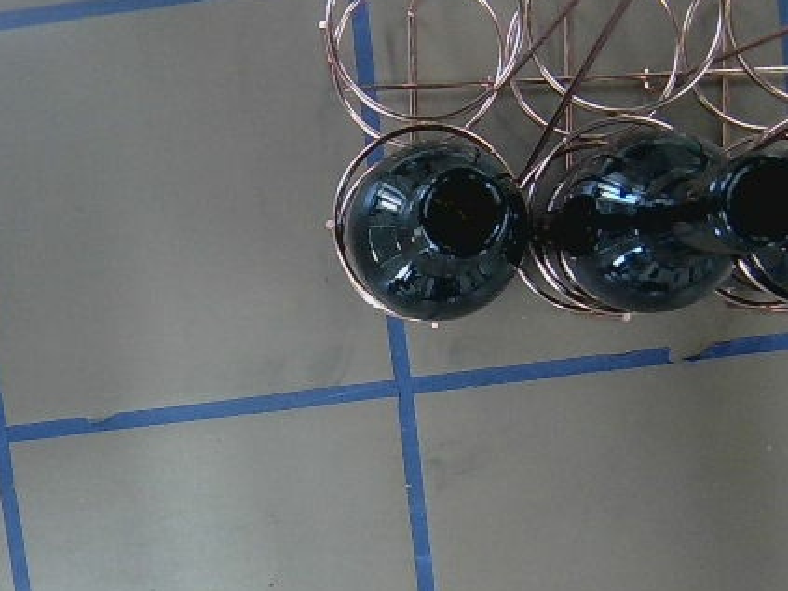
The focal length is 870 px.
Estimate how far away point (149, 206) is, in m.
0.504
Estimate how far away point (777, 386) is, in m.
0.498
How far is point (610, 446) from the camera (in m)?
0.505
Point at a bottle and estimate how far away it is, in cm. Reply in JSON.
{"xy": [436, 233], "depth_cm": 24.8}
